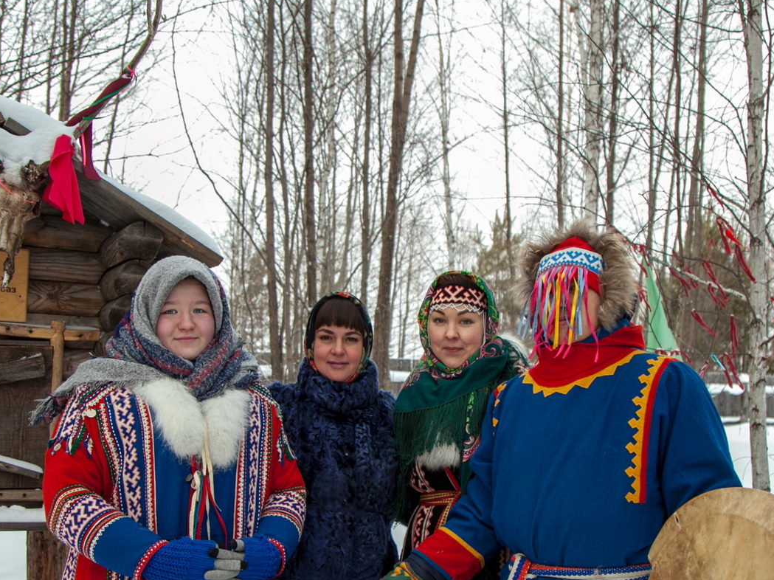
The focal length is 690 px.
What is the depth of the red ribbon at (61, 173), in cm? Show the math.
Edge pixels: (59, 136), (72, 222)
Real span ~ 33.4 cm
Span in pixels = sqrt((72 - 59)**2 + (222 - 136)**2) = 87 px
Depth = focal length * real span / span in pixels = 690 * 33.4 / 87 = 264.9 cm
